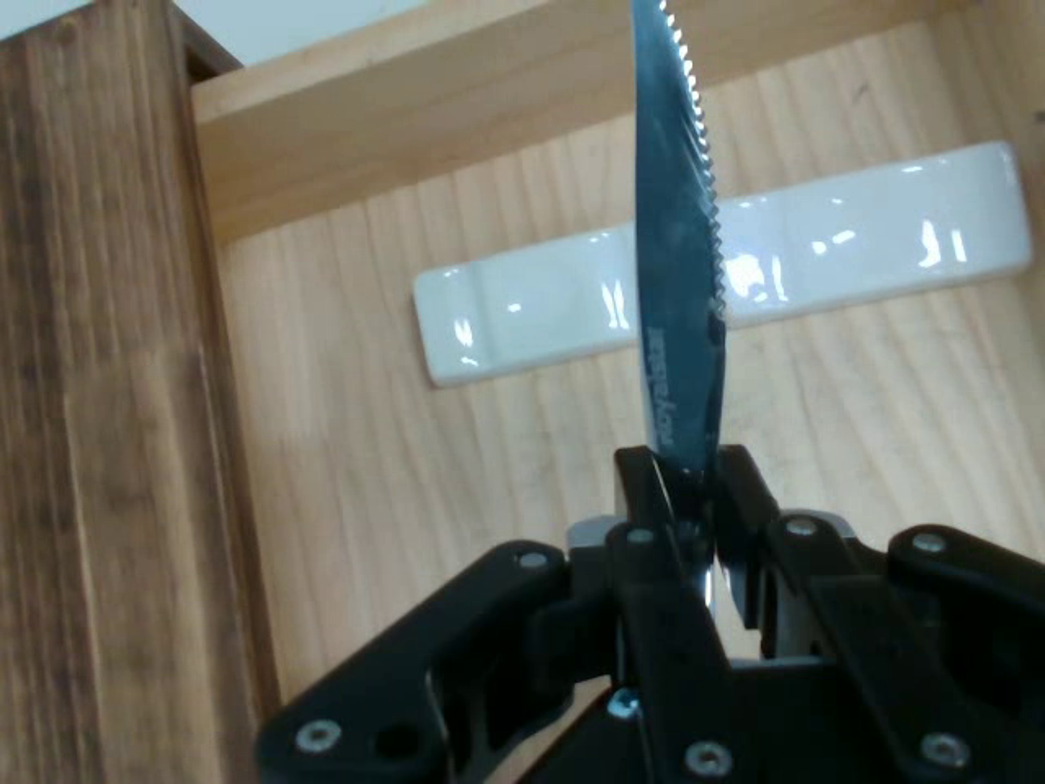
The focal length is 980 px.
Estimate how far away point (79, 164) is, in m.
0.321
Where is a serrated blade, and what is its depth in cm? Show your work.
Location: (676, 227)
Edges: (635, 238), (717, 234)
Apparent span = √((717 - 635)² + (238 - 234)²) = 82 px
True span ≈ 1.5 cm
Depth = focal length × true span / apparent span = 980 × 1.5 / 82 = 17.9 cm
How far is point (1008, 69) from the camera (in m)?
0.342
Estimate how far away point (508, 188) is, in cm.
39.7
